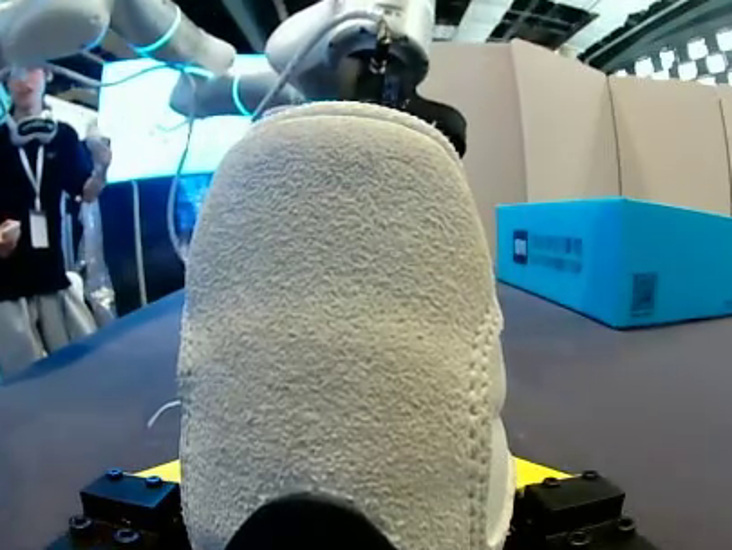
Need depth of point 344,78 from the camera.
30.3 centimetres
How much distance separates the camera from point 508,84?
167.6 centimetres
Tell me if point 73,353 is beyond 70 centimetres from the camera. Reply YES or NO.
NO
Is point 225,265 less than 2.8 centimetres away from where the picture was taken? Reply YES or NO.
NO
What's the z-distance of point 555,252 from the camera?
47.7 centimetres
